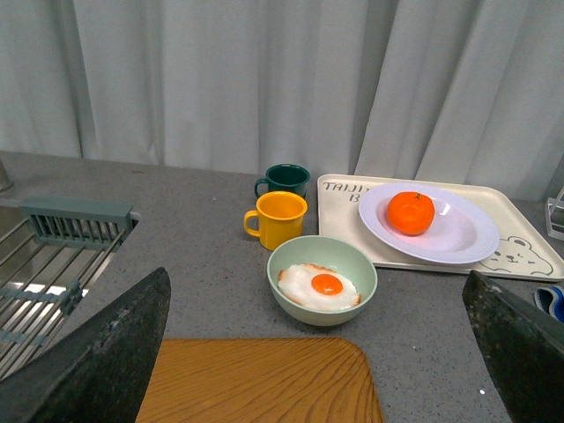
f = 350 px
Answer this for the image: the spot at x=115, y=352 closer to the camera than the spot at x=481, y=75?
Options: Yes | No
Yes
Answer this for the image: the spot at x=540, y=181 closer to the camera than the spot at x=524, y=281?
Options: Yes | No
No
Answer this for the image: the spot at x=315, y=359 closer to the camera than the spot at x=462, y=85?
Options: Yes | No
Yes
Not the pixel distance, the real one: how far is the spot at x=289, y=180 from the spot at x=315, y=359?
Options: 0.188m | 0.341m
0.341m
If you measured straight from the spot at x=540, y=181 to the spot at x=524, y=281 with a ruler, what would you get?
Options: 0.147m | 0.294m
0.294m
